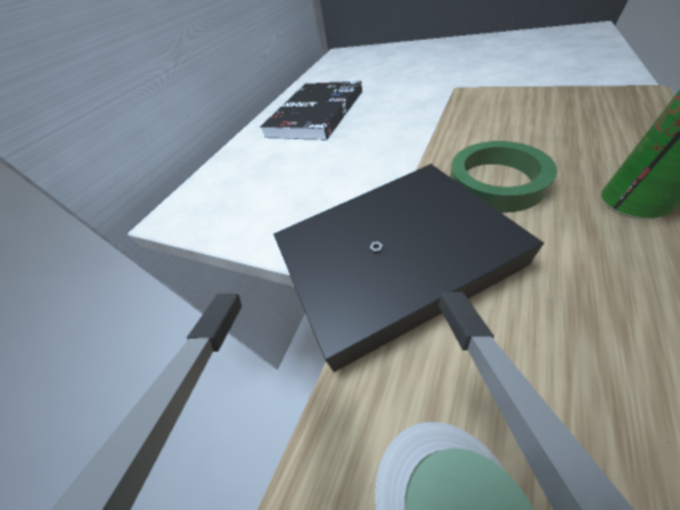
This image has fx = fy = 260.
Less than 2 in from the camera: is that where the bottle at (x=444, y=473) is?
No.
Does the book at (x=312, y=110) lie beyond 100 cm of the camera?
No.
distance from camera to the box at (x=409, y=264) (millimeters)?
The camera is 216 mm from the box at (x=409, y=264).
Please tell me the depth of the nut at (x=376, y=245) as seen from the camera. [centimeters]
Approximately 23.2 cm.
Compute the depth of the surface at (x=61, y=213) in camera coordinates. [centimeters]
Depth: 194.9 cm.
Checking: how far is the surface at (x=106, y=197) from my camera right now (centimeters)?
I'd say 37.8 cm.
